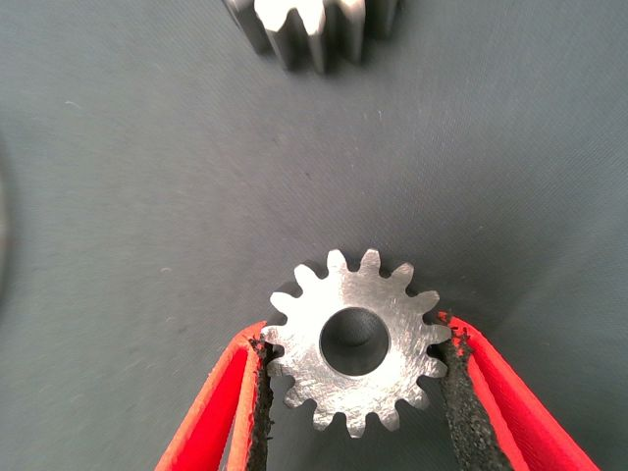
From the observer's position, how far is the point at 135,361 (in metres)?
0.117

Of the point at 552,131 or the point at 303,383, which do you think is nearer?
the point at 303,383

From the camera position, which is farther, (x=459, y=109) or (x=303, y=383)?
(x=459, y=109)

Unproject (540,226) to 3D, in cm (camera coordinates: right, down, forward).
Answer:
(6.1, -0.1, 10.3)

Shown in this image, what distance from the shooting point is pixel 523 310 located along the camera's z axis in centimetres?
10.5

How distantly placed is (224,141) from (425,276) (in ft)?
0.229

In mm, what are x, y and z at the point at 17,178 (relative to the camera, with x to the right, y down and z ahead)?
(-95, -16, 117)

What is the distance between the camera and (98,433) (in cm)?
11.9

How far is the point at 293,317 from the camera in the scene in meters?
0.083

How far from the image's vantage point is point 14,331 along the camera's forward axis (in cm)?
12.1

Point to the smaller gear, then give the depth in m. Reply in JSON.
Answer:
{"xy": [358, 343], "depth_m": 0.096}

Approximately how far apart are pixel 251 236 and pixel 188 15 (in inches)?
2.63

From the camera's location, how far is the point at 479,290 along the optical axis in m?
0.106

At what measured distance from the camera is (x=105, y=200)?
11.4cm

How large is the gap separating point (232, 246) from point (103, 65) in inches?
2.61

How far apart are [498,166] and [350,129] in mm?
42

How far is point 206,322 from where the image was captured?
0.114 meters
